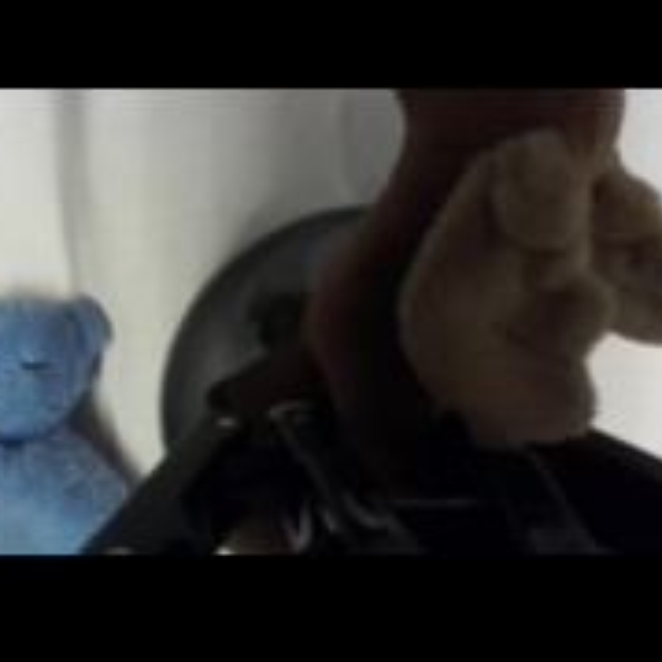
Prompt: For this image, determine the depth of point 9,471.
Response: 0.179 m

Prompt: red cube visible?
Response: No

Prompt: I want to know how far point 290,434 is from the camera.
Response: 0.103 m

Prompt: camera to the blue bear distance pls
Response: 0.186 m

